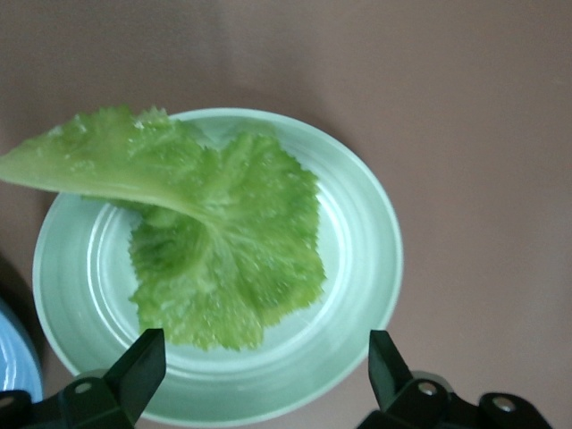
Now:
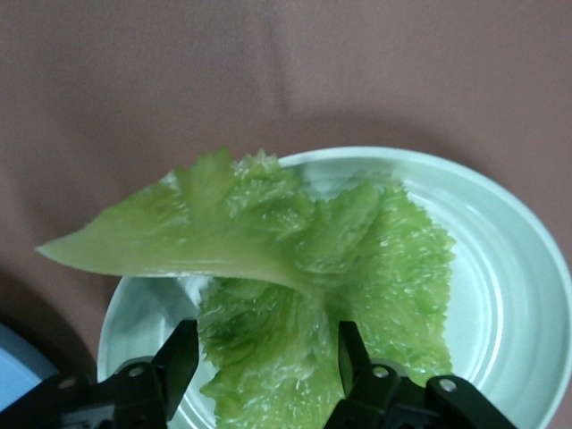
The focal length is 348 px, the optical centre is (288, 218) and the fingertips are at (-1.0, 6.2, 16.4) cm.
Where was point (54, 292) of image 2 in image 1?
out of view
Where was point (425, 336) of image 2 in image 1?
[305, 253]
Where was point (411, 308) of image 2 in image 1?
[293, 233]
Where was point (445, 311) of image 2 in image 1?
[317, 233]
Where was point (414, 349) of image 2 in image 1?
[298, 263]
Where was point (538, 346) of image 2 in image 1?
[383, 258]
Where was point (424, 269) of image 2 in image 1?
[299, 203]
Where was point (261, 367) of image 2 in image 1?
[172, 279]
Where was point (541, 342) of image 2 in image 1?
[384, 255]
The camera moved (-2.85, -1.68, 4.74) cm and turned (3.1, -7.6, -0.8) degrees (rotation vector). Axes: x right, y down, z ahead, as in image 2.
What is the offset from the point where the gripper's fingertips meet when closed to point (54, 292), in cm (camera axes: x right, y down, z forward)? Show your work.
Same point in image 1: out of view, so can't triangulate
Depth by eye: about 15.3 cm
Right of the camera: about -10.5 cm
Down from the camera: about 3.3 cm
From the fingertips = (right, down, depth) - fingertips = (-10.5, 3.3, 15.3) - (-1.0, 6.2, 16.4) = (-9.5, -2.9, -1.1) cm
Between the fingers? no
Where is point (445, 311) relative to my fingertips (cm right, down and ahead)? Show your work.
Same point in image 1: (317, 233)
Lens distortion: small
Without the rotation = (317, 233) rotated by (-3.1, 7.6, 0.8) degrees = (364, 253)
Shift in x = 364 - 445 = -81 px
Pixels from centre = 364 - 288 = 76 px
Depth = (focal length * move right - pixels from centre * move ahead) / shift = (348 * (-2.85) - 76 * 4.74) / (-81) = (-991.8 - 360.24) / (-81) = -1352.04 / (-81) = 16.7 cm
Right of the camera = (x - centre x) * depth / focal length = (445 - 288) * 16.7 / 348 = 7.5 cm
Down from the camera = (y - centre y) * depth / focal length = (311 - 218) * 16.7 / 348 = 4.5 cm
From the fingertips = (right, down, depth) - fingertips = (7.5, 4.5, 16.7) - (-1.0, 6.2, 16.4) = (8.5, -1.7, 0.3) cm
Between the fingers? no
